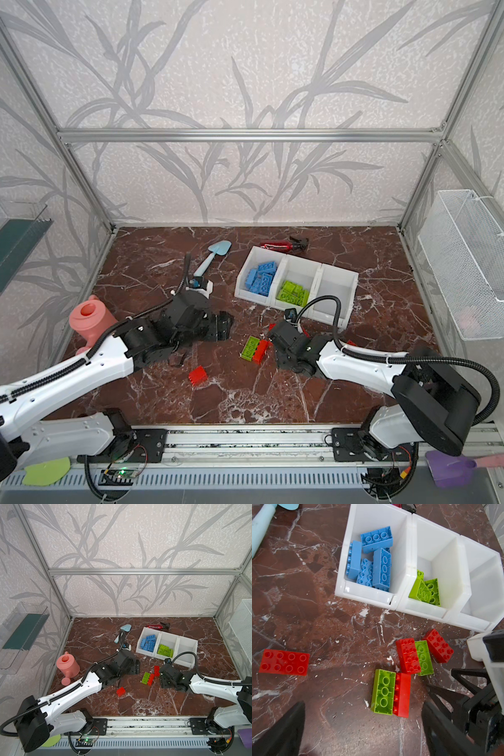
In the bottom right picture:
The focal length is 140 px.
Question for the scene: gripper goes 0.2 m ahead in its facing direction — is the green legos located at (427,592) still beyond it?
yep

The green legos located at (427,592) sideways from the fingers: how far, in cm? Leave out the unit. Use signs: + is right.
14.3

